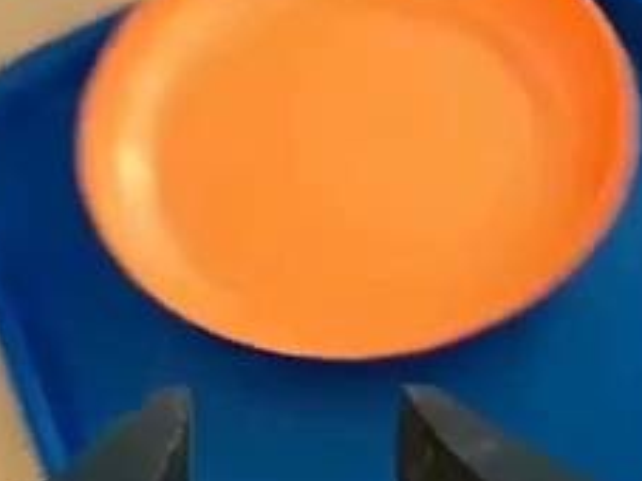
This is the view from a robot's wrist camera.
Measure the surface at column 552, row 301 to the surface at column 233, row 80, straight line.
a) 192 mm b) 130 mm
Answer: a)
Who's farther from the camera here, the surface at column 233, row 80 or the surface at column 552, row 301?
a) the surface at column 552, row 301 b) the surface at column 233, row 80
Answer: b)
What distance is there between the surface at column 459, row 134 and the surface at column 148, row 315?
a) 169 mm b) 359 mm
Answer: a)
